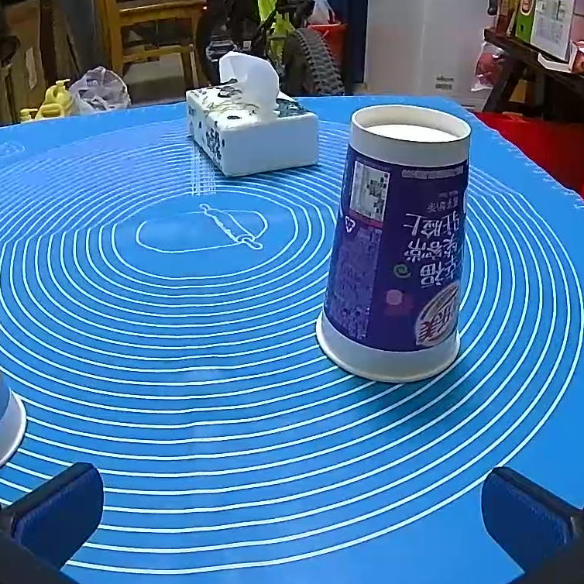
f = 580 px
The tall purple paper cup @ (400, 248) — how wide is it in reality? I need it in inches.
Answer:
Side to side, the width of the tall purple paper cup @ (400, 248) is about 2.4 in.
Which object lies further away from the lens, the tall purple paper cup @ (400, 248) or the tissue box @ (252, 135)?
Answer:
Comparing the tissue box @ (252, 135) and the tall purple paper cup @ (400, 248), the more distant object is the tissue box.
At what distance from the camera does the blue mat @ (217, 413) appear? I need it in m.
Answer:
From the viewpoint of this photo, the blue mat @ (217, 413) is 0.278 m away.
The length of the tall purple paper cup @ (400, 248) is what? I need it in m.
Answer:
The overall length of the tall purple paper cup @ (400, 248) works out to 0.141 m.
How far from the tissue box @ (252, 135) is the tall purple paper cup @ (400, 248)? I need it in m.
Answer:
The distance separating the tall purple paper cup @ (400, 248) and the tissue box @ (252, 135) is roughly 0.267 m.
